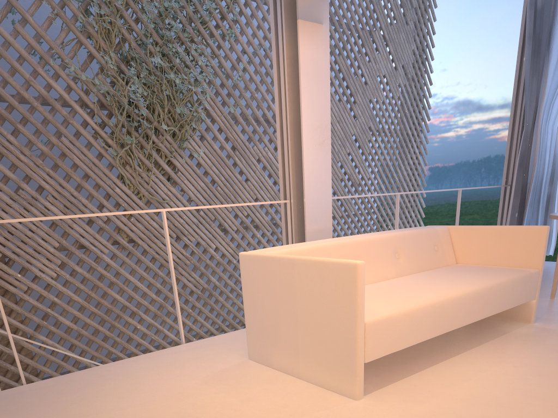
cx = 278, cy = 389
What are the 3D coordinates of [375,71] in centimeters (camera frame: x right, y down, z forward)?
(90, -298, 420)

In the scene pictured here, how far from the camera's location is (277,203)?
3.74m

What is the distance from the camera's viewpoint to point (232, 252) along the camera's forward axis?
11.6ft

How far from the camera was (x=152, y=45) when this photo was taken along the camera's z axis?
2811 millimetres

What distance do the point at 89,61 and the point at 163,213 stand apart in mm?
1765

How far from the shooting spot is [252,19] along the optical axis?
324 centimetres

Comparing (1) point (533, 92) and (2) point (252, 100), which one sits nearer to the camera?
(1) point (533, 92)

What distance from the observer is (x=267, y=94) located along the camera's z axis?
3481mm

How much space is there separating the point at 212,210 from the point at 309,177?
1.71m

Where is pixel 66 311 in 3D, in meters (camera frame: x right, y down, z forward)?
(-1.33, -0.49, 2.81)

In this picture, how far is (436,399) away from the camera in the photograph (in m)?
1.14

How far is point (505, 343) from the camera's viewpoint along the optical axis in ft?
4.94

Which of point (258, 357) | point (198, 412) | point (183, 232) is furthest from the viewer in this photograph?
point (183, 232)

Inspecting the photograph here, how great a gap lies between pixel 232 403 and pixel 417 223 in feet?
16.1

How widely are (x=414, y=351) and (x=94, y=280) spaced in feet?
7.13

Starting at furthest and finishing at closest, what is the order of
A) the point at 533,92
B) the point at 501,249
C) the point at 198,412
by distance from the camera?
the point at 533,92 → the point at 501,249 → the point at 198,412

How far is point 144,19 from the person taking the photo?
2.59m

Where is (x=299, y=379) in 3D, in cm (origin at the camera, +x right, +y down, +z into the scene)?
(6, -3, 132)

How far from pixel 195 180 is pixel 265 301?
2.26 m

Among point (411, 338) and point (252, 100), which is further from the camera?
point (252, 100)

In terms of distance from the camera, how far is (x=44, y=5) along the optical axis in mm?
3450

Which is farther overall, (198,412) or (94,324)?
(94,324)

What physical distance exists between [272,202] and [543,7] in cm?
202
